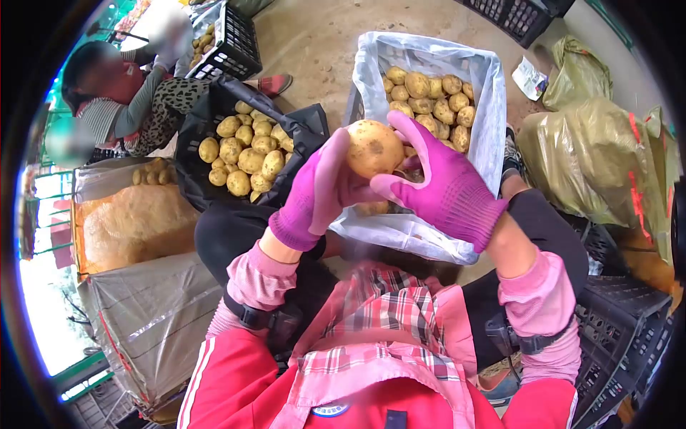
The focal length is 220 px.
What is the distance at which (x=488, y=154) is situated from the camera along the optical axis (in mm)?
366

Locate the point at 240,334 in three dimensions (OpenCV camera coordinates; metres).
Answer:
(-0.155, 0.142, 0.249)

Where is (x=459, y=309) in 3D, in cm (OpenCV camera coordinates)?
(18.4, 13.5, 33.1)

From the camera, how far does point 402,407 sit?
0.182 meters

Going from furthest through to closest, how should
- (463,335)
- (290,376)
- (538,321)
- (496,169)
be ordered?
(496,169) > (463,335) > (290,376) > (538,321)

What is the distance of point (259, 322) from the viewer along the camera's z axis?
27.2 cm

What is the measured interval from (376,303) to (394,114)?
0.339 meters

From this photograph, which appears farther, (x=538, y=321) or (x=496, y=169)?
(x=496, y=169)

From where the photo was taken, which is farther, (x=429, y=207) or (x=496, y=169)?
(x=496, y=169)

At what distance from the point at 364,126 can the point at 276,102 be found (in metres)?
0.760

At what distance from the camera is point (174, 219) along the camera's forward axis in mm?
508

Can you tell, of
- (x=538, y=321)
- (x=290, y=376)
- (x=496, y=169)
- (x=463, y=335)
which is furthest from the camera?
(x=496, y=169)

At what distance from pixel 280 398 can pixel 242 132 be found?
0.762 meters

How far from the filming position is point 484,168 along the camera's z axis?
38.2cm

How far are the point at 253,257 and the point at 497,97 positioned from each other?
0.538 metres

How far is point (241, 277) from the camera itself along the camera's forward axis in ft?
0.825

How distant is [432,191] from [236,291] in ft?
0.884

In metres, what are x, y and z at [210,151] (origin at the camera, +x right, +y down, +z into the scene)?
(-0.522, -0.292, 0.639)

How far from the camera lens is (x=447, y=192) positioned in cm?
17.6

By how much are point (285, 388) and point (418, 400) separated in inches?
5.88

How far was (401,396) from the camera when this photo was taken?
199 mm

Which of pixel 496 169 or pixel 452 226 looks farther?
pixel 496 169

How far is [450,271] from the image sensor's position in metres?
0.673
